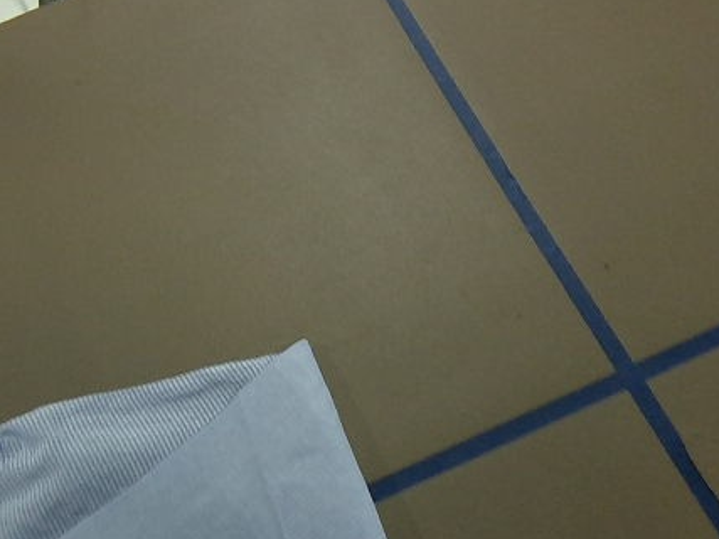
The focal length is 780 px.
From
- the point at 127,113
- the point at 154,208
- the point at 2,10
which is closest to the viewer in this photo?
the point at 154,208

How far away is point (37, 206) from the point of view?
0.47 m

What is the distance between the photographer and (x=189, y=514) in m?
0.38

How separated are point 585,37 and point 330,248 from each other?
0.21 meters

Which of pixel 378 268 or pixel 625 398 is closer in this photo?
pixel 625 398

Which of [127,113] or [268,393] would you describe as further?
[127,113]

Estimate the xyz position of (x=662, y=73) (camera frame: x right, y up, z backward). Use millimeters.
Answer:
(179, 117, -482)

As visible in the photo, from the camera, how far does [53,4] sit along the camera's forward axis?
544 mm

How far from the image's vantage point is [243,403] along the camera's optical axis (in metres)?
0.40

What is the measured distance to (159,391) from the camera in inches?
16.23

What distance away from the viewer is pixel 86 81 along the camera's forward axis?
0.51 metres

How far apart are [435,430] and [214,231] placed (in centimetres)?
17.1

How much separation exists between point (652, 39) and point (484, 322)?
0.21 m

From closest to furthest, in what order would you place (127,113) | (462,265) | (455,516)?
(455,516) < (462,265) < (127,113)

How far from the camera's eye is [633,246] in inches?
17.11

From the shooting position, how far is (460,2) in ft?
1.70

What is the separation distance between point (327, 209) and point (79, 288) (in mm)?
152

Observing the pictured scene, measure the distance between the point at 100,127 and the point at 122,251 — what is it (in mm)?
95

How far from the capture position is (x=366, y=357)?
1.362 feet

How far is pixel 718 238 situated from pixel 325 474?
0.802 ft

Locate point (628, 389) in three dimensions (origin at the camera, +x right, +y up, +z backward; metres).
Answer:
(0.134, -0.060, -0.401)

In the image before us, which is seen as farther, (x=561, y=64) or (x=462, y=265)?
(x=561, y=64)

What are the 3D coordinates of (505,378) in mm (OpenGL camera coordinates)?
(75, -56, -407)
